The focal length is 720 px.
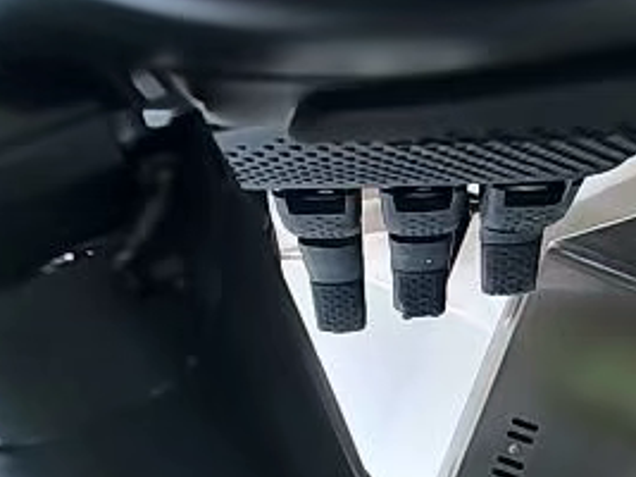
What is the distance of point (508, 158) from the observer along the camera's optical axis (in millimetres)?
91

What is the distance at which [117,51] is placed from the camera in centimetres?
5.9

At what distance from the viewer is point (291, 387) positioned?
0.064 m

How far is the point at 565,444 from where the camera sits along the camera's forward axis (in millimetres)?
461

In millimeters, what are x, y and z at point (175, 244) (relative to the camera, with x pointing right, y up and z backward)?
(-11, -1, -59)

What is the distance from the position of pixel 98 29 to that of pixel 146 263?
17 mm

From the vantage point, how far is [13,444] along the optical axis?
59 mm

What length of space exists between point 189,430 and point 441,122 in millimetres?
35

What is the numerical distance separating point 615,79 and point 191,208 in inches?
1.41

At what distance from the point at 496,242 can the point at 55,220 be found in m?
0.116

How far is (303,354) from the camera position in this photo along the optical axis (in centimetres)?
6.7

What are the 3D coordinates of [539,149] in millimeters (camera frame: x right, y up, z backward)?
(25, 10, -83)

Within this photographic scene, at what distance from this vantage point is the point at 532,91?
0.062 metres

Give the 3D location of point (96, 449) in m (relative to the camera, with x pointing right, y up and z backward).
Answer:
(-0.018, -0.018, -0.058)

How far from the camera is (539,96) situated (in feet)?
0.206

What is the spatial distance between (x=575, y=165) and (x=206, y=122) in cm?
4.6

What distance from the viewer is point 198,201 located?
6.1 centimetres
